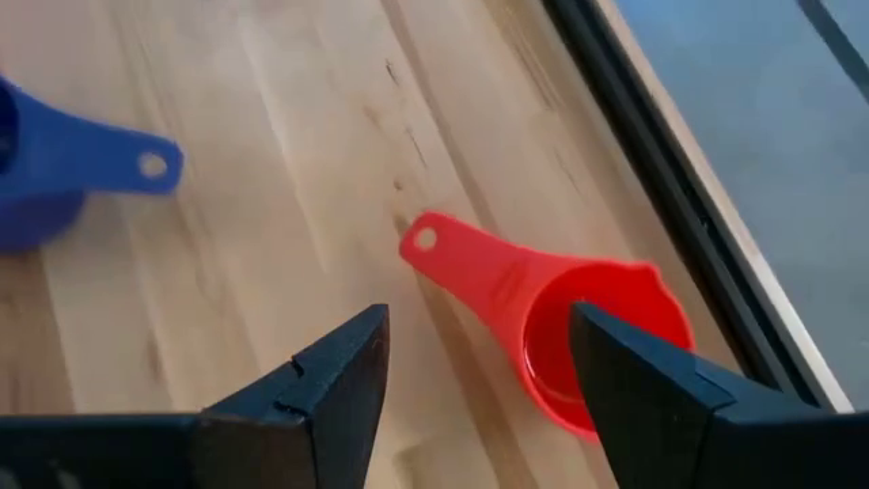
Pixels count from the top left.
Q1. How much should the claw move across and up or down to aim at the handle at (76, 154)? Measure in centimeters. Spell it out.
A1. seventeen centimetres to the left, three centimetres up

Q2. What forward advance puts the fingertips level with the red measuring cup? Measure in centimeters. Spell it out.
A2. eight centimetres

Q3. Before grasping the red measuring cup, does the gripper need to go left? Reply YES or NO.
A3. NO

Q4. Along the gripper's pointing direction, how far is the fingertip plane from the handle at (76, 154)? Measure in centimeters. Spell it out.
A4. ten centimetres

